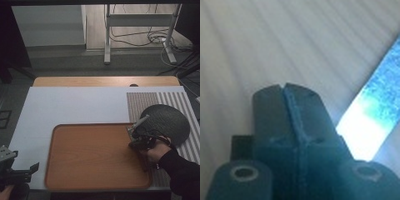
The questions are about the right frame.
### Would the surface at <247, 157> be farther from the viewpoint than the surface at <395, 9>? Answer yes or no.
No

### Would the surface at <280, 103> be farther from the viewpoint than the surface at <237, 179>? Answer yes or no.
Yes

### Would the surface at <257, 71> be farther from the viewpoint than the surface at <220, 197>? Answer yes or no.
Yes

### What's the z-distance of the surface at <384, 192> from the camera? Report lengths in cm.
~7cm

